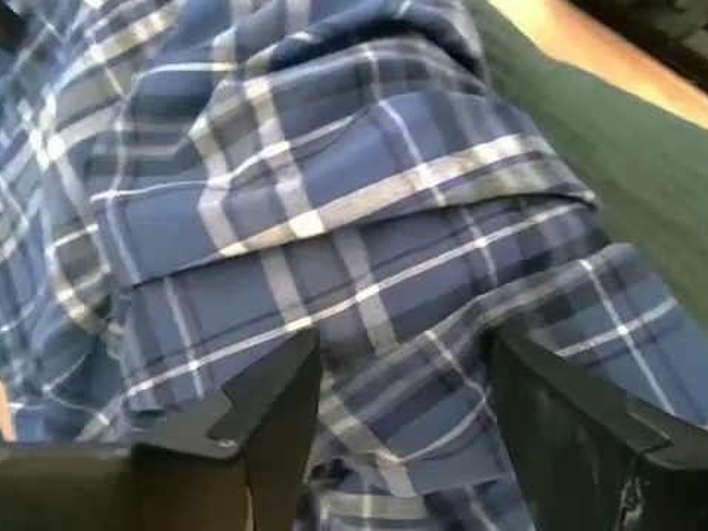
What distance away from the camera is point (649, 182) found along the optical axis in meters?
0.17

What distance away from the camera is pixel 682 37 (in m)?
0.17

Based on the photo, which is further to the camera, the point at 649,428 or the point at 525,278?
the point at 525,278

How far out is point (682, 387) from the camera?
4.28 inches

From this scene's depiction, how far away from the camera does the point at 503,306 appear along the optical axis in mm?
110

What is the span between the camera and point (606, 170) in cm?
17.1

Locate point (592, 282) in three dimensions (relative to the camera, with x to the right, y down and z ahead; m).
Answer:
(0.056, 0.004, 0.112)

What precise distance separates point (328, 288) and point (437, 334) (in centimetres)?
2.7

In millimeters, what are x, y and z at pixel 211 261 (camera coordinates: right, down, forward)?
(-34, -1, 113)

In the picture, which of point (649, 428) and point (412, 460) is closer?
point (649, 428)

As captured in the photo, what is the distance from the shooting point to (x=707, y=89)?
0.17 meters

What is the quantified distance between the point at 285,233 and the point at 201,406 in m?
0.05

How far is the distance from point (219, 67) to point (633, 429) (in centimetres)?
12.2

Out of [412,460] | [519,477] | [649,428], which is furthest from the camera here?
[412,460]

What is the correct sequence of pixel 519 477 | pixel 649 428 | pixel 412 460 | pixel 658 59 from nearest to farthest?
pixel 649 428 < pixel 519 477 < pixel 412 460 < pixel 658 59

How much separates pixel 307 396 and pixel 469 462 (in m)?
0.05

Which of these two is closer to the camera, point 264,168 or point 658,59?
point 264,168

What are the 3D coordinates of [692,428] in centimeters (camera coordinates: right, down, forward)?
(4.5, 2.2, 6.3)

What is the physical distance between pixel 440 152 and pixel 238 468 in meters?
0.08

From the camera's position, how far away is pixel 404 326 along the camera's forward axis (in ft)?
0.35

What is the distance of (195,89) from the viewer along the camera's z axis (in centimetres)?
12.8

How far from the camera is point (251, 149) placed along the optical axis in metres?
0.12

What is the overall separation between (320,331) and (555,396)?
5.2 centimetres
